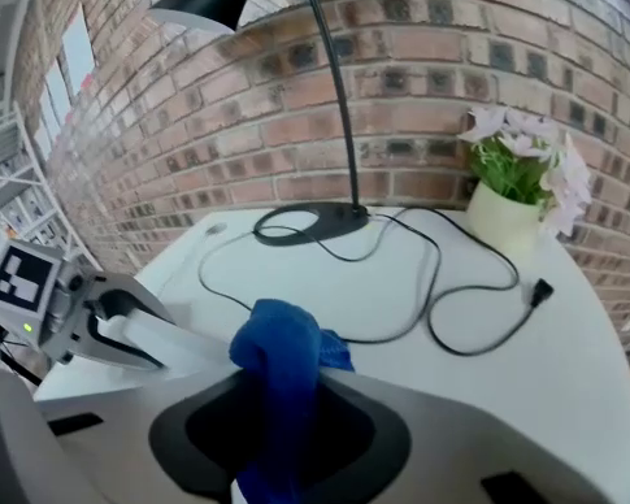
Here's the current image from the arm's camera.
<question>In this picture, how far from the camera is the power strip located at x=165, y=346?</question>
<answer>13.9 centimeters</answer>
<question>How far into the scene is the bunched blue cloth located at x=278, y=366, counting from the camera?</question>
<answer>7.4 centimeters</answer>
<question>dist the bunched blue cloth located at x=278, y=366 to the spot at x=281, y=139?</question>
<answer>39.1 centimeters</answer>
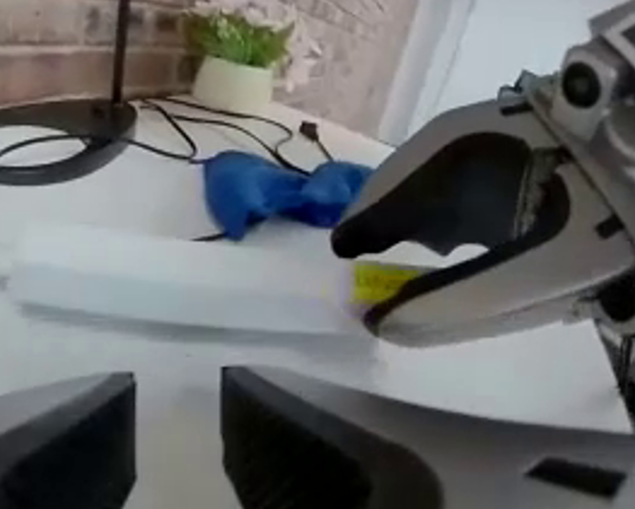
<question>In this picture, how far from the camera is the spot at x=365, y=68?</question>
<answer>184.1 centimeters</answer>
<question>How far into the scene is the spot at x=445, y=10, counting from the camera?</question>
<answer>276.0 centimeters</answer>
<question>dist the spot at x=102, y=131 to the spot at x=474, y=73?</question>
<answer>332.6 centimeters</answer>
